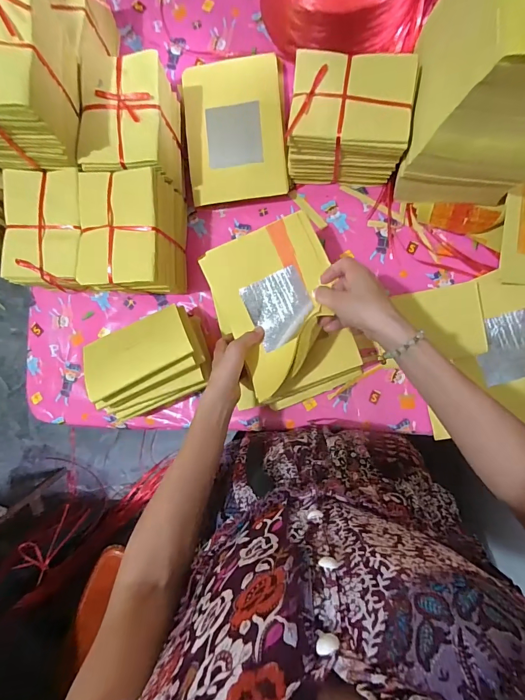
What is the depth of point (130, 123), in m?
0.519
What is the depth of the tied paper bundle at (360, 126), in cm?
56.4
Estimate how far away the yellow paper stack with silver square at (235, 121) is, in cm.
63.0
